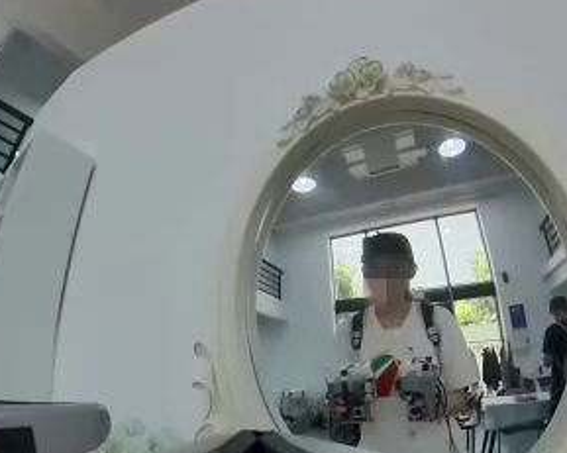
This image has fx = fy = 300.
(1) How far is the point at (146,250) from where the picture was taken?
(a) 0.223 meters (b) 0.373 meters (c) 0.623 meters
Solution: c
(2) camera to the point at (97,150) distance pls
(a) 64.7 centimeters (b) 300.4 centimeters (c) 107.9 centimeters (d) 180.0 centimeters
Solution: c
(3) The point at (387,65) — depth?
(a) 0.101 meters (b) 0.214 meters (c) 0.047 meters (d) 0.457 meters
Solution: d
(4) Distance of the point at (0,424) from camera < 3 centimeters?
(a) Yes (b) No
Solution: b
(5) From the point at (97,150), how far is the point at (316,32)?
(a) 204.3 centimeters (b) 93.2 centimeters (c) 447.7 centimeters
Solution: b
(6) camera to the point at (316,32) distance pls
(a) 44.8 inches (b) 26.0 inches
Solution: b
